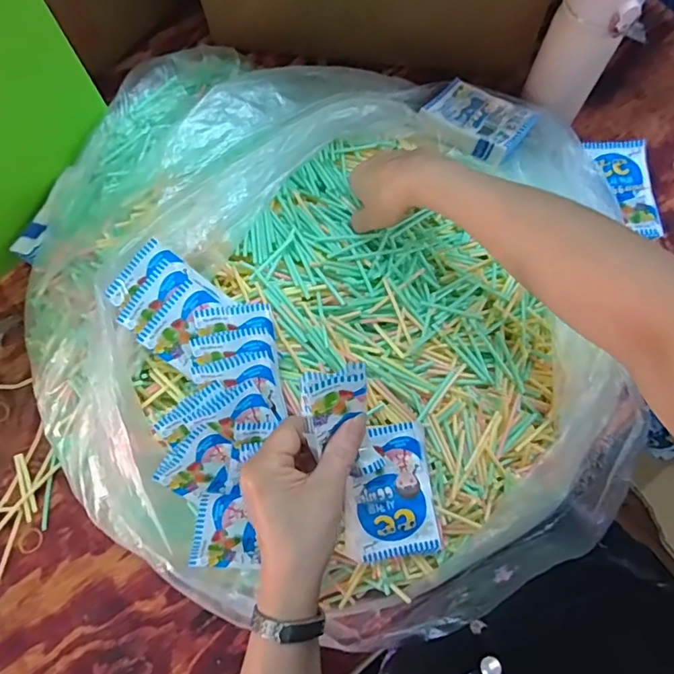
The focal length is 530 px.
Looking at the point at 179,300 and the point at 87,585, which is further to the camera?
the point at 87,585

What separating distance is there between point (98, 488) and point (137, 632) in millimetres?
149

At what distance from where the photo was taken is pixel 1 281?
1.926 ft

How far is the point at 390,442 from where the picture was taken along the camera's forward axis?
450mm

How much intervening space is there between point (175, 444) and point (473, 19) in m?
0.56

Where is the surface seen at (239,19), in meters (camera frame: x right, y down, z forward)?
(-0.117, -0.383, 0.639)

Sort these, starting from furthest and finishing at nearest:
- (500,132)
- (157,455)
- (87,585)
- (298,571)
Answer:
(500,132) → (87,585) → (157,455) → (298,571)

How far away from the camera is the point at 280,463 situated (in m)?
0.34

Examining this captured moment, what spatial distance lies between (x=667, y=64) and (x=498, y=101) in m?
0.26

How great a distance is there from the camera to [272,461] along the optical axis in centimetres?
34.2

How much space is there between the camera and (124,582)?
49.5cm

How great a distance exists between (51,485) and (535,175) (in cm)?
56.7

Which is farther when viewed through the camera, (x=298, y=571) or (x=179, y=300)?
(x=179, y=300)

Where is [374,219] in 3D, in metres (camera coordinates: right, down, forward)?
(0.033, -0.104, 0.468)

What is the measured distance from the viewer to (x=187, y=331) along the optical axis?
437 mm

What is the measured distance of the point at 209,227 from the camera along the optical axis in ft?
1.52

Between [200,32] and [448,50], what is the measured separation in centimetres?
31.6

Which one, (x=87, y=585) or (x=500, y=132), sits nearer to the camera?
(x=87, y=585)

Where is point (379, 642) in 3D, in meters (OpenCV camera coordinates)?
(0.032, 0.233, 0.403)

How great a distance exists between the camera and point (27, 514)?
50.8 cm

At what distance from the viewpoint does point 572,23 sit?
0.50 meters

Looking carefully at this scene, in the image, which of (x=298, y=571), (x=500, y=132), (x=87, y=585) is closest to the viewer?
(x=298, y=571)

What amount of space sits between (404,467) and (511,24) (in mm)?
503
